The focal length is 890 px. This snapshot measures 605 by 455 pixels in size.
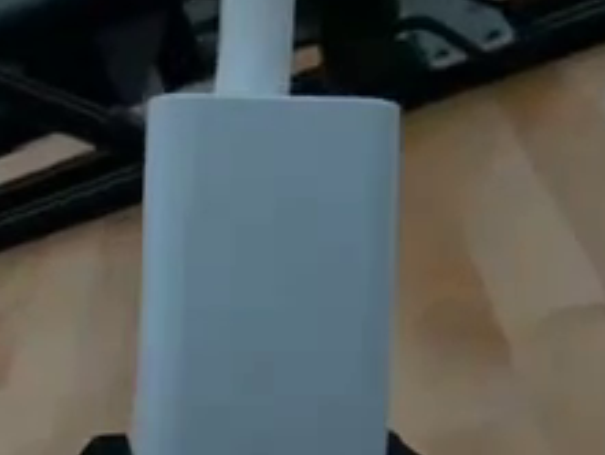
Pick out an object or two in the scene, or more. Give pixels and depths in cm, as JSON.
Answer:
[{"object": "white charger block", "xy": [266, 346], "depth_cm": 8.5}]

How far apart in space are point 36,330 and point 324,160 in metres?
0.439

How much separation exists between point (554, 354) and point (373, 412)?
0.292 m

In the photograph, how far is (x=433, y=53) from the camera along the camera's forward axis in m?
0.581

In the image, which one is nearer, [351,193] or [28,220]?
[351,193]

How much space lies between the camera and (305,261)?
0.087 m

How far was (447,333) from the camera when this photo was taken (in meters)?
0.392

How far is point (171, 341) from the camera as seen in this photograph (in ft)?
0.274

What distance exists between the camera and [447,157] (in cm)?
52.1

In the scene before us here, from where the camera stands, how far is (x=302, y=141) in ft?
0.292

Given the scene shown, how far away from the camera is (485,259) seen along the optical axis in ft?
1.402

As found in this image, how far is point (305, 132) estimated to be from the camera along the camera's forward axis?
8.9cm

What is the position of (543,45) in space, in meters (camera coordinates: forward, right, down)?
(0.576, 0.140, -0.107)

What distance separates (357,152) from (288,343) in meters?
0.020

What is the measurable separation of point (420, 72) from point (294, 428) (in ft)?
1.690

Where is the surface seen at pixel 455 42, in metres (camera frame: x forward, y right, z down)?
(0.580, 0.090, -0.111)

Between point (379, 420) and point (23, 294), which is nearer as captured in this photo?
point (379, 420)

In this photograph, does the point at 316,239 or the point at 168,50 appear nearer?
the point at 316,239
